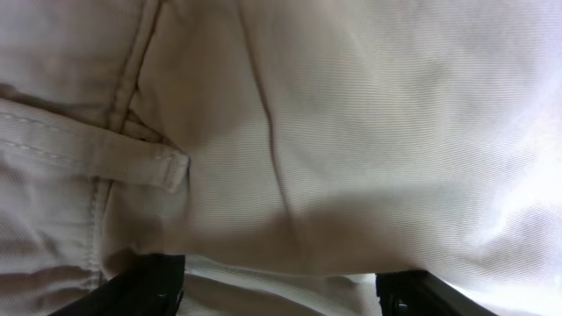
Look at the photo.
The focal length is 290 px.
fingertip distance (the cloth @ <357, 114>) (millimetres): 54
